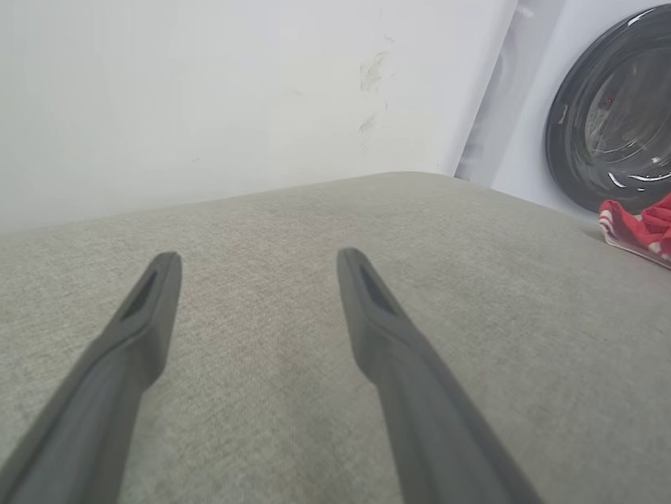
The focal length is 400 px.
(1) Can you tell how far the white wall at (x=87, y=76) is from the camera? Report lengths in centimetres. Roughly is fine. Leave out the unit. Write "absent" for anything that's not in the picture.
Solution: 34
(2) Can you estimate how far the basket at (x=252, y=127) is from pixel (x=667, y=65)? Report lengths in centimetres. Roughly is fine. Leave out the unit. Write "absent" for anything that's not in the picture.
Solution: absent
